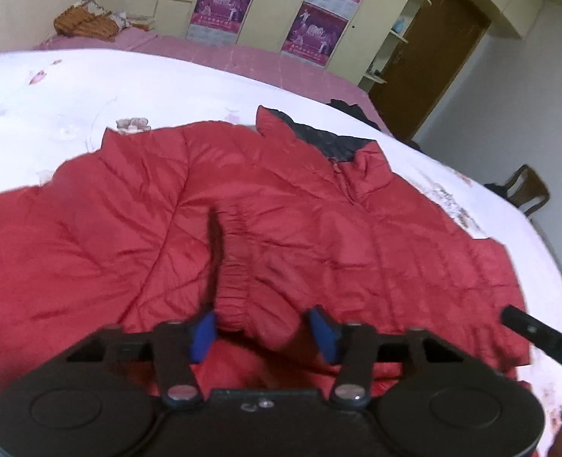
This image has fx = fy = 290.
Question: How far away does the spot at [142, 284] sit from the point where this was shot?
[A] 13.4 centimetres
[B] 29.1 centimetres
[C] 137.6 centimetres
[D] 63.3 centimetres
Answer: [A]

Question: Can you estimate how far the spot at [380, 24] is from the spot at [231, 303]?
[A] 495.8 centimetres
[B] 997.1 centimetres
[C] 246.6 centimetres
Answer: [C]

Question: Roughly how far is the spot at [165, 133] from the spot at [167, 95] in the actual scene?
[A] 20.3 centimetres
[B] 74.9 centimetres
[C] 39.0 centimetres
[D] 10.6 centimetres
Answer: [D]

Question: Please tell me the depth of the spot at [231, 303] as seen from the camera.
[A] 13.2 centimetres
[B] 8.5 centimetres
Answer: [A]

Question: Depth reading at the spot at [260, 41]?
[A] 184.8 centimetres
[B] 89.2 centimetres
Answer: [A]

